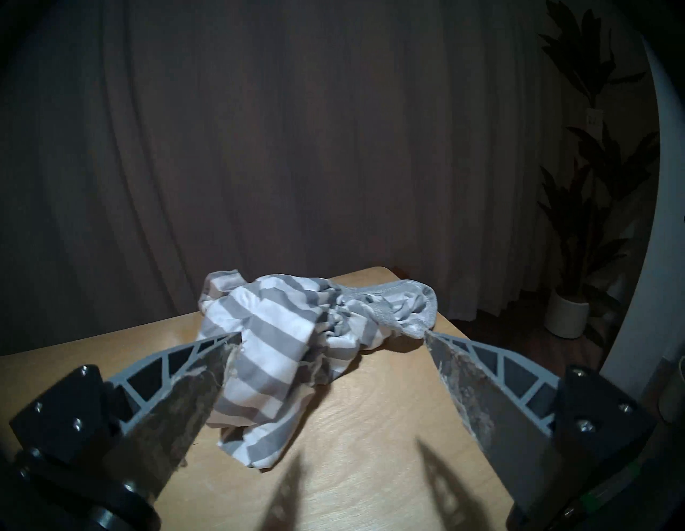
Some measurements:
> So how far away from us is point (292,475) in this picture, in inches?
6.7
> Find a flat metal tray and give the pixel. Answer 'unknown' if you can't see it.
unknown
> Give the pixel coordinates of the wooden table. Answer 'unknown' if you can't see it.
(370,446)
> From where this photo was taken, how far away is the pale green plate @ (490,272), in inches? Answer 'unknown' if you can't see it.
unknown
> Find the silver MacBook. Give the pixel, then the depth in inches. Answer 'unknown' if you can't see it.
unknown
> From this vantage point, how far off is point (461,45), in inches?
32.7
